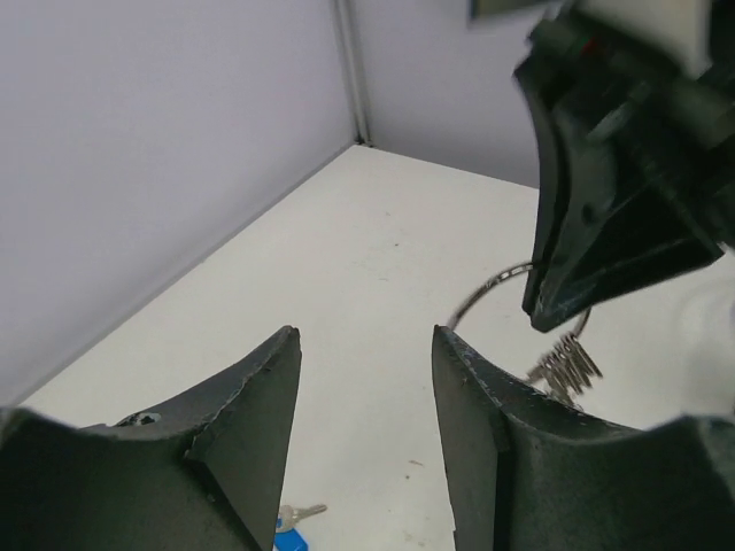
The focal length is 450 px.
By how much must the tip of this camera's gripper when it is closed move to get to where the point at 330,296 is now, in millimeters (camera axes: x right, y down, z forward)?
(-53, 5, 482)

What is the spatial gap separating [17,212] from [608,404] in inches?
27.68

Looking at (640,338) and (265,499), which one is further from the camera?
(640,338)

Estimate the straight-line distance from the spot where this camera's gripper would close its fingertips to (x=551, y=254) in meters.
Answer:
0.096

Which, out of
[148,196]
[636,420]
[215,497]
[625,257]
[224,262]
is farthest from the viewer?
[224,262]

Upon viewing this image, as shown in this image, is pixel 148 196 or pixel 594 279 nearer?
pixel 594 279

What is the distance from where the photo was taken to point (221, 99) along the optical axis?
0.694 metres

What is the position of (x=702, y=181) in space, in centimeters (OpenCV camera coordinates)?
(11.0, -3.2, 14.6)

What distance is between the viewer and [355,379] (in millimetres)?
530

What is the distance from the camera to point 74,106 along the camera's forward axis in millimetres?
541

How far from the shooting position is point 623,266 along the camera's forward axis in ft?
0.634

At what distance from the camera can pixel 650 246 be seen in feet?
0.596

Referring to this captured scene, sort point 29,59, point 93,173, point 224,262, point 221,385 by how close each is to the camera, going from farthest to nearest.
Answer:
point 224,262 > point 93,173 > point 29,59 > point 221,385

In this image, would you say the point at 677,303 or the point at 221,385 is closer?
the point at 221,385

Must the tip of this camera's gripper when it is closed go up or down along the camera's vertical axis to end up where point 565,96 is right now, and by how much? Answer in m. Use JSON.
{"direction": "up", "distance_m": 0.077}

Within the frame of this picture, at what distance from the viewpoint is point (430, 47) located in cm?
76.3

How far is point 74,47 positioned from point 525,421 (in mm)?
654

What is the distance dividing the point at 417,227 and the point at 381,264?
96 millimetres

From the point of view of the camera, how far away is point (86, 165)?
57.5cm

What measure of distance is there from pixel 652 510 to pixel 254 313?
0.619 m

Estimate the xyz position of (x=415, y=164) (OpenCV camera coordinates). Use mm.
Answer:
(88, -216, 841)

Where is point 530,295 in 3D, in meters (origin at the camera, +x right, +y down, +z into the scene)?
(0.078, 0.007, 0.217)

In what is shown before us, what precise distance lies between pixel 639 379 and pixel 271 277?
49.2cm

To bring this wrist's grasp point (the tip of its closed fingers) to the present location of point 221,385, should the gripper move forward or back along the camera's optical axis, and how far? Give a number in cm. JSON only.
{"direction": "back", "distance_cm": 5.6}

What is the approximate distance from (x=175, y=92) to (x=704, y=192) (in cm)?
66.5

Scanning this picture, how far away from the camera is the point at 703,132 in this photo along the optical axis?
4.81 inches

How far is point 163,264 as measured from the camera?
2.330 ft
